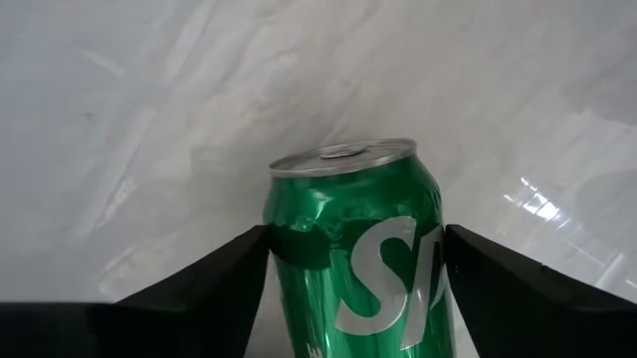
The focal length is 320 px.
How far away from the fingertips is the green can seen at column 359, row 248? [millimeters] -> 23
